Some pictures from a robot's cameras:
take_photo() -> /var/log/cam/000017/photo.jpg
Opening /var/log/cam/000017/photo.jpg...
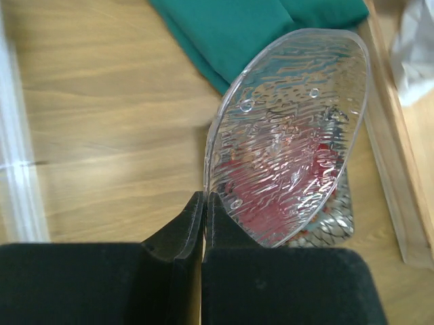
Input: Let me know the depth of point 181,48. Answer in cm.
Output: 33.3
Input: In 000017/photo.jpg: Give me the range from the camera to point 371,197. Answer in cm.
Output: 41.4
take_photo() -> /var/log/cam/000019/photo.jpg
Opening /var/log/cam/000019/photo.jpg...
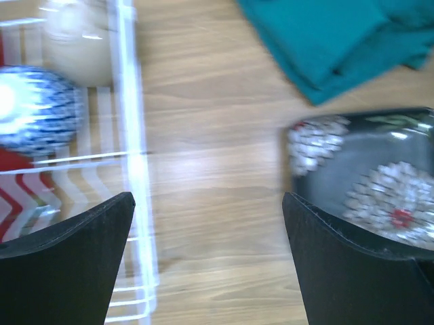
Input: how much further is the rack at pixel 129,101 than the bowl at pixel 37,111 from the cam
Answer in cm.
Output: 6.6
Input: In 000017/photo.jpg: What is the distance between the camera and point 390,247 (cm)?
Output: 42.3
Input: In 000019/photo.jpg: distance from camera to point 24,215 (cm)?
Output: 31.7
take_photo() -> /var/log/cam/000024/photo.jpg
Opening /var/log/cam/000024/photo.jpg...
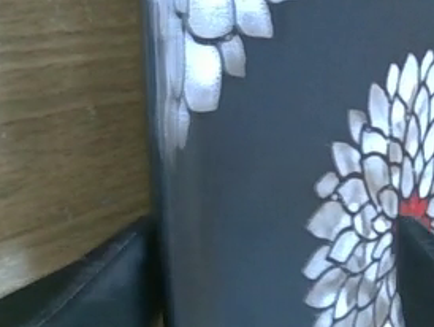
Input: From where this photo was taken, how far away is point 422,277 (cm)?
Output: 10.8
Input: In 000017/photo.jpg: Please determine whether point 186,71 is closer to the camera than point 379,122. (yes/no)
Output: Yes.
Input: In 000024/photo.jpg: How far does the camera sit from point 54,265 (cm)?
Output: 18.7
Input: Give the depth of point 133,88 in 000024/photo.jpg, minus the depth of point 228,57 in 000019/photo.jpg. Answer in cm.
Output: -17.4
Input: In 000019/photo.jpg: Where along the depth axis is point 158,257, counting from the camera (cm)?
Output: 35.5
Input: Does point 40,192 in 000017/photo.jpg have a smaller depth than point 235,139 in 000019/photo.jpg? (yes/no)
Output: Yes.
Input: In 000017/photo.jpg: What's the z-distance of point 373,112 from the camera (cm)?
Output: 39.1
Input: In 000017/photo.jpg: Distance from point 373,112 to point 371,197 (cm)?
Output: 13.3
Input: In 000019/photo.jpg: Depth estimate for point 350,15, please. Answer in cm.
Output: 29.5
